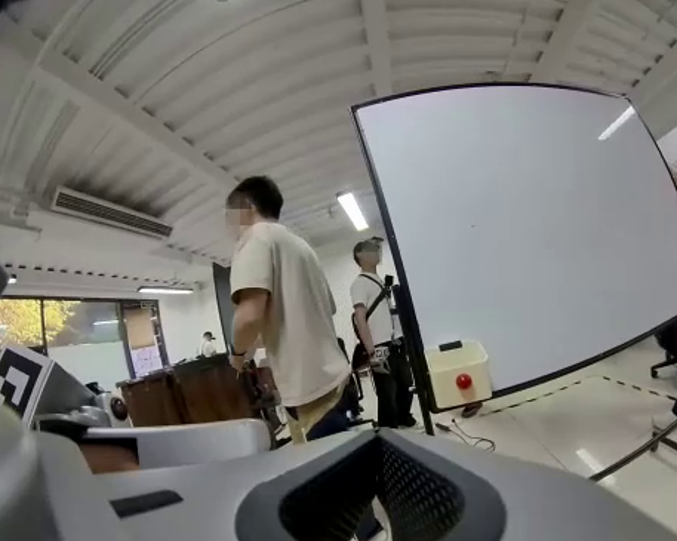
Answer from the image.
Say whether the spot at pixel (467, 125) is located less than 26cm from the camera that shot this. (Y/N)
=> N.
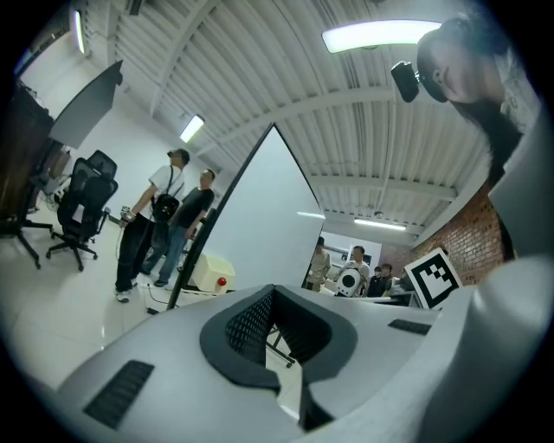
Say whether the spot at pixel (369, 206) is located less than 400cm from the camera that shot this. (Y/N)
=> Y.
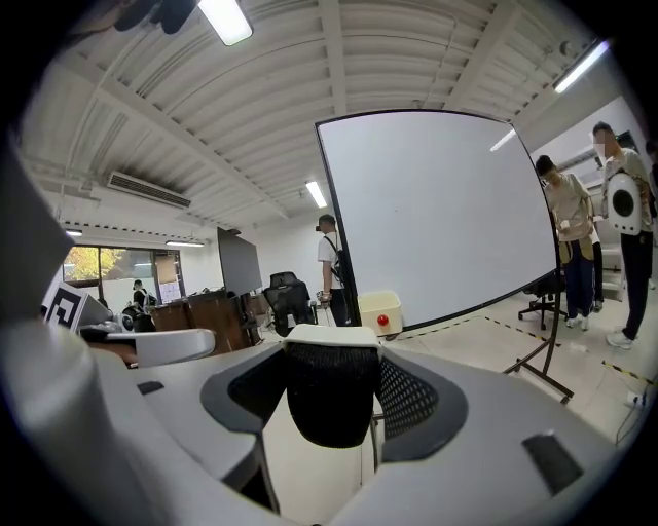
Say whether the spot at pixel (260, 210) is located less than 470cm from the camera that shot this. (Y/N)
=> Y.
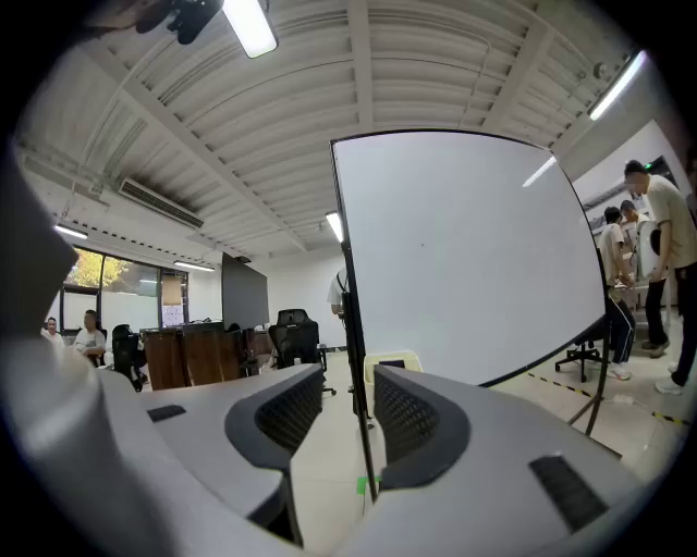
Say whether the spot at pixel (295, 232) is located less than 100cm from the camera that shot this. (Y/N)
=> N.
